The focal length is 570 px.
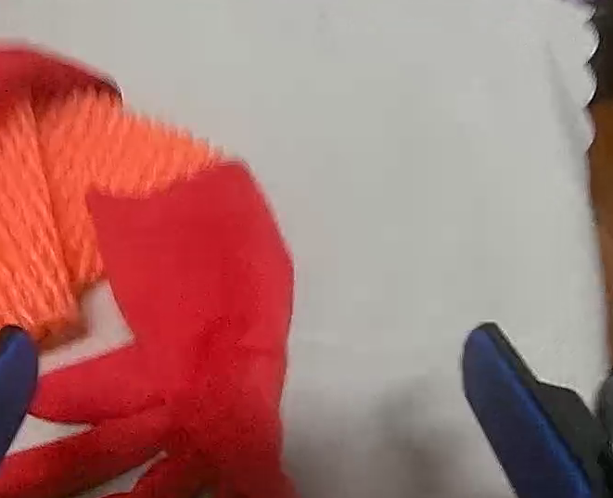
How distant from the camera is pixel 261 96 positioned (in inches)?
11.50

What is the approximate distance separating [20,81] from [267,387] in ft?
0.51

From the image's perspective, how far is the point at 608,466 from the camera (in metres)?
0.07

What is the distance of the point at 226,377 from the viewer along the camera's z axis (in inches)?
6.38

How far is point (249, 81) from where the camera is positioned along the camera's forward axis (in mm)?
303

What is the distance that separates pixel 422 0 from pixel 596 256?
8.97 inches

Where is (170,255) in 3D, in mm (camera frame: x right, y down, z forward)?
(-47, 3, 195)

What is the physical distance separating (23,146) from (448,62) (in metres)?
0.23

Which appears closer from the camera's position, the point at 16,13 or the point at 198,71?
the point at 198,71

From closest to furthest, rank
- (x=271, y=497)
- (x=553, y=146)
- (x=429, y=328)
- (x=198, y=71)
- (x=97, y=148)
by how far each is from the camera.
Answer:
(x=271, y=497), (x=429, y=328), (x=97, y=148), (x=553, y=146), (x=198, y=71)

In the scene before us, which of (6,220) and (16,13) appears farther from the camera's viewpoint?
(16,13)

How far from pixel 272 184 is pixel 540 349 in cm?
13.1

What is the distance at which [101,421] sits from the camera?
0.542 feet

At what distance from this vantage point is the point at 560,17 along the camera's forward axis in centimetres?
35.3

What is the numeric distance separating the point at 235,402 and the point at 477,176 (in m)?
0.15

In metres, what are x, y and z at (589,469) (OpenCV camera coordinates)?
(0.042, 0.033, 0.072)

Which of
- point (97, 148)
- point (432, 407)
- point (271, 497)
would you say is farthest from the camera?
point (97, 148)

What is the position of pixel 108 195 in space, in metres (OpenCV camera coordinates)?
(-0.073, -0.019, 0.201)

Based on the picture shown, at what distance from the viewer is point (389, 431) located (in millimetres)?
168

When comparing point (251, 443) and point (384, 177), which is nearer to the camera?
point (251, 443)

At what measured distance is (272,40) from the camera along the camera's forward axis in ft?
1.08

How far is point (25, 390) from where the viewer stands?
9.9cm

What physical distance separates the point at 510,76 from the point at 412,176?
108mm
